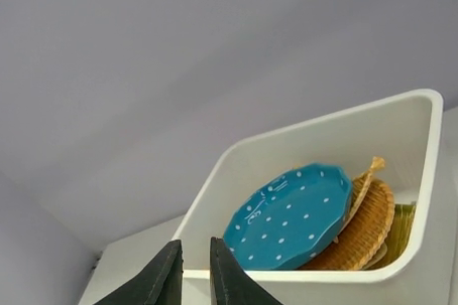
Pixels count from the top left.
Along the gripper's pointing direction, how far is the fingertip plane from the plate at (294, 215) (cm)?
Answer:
23.4 cm
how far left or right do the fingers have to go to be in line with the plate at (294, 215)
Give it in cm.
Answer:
right by 11.6 cm
